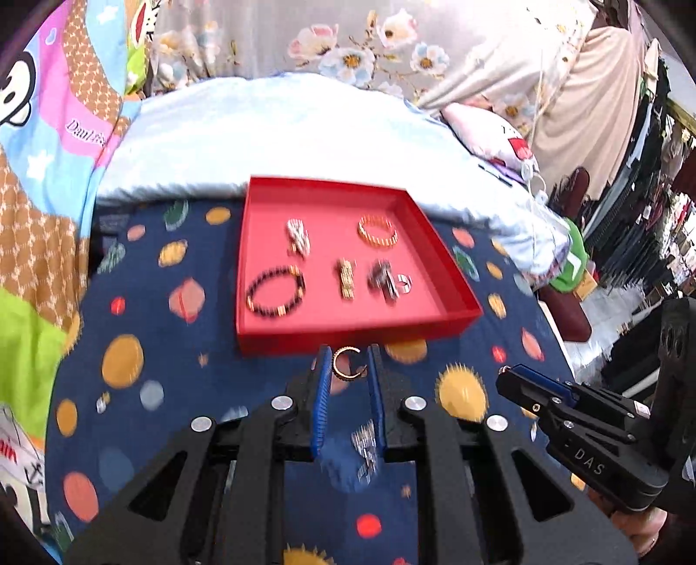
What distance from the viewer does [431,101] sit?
36.90 inches

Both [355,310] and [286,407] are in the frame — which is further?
[355,310]

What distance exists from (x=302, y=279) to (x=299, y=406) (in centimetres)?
21.8

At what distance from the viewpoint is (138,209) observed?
30.7cm

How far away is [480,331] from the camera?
0.308 m

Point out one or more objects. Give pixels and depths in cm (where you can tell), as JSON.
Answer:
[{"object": "gold hoop earring", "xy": [347, 364]}, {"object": "planet-print cloth", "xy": [144, 313], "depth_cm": 21.4}]

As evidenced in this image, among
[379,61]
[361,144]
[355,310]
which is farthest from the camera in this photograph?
[379,61]

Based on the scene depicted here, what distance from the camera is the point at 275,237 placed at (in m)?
0.326

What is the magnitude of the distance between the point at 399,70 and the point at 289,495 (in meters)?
1.269

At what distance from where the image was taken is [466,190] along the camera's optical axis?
0.543 m

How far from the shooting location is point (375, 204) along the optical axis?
411mm

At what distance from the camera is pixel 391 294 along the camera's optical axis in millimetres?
301

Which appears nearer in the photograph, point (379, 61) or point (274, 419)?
point (274, 419)

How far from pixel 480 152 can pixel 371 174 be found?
64.7 cm

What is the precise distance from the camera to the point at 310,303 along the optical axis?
275 millimetres

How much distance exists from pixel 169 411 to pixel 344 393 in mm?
155

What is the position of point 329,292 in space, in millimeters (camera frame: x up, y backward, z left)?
(-11, -292, 20)

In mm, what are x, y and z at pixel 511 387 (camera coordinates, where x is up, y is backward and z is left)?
(-69, -144, -108)
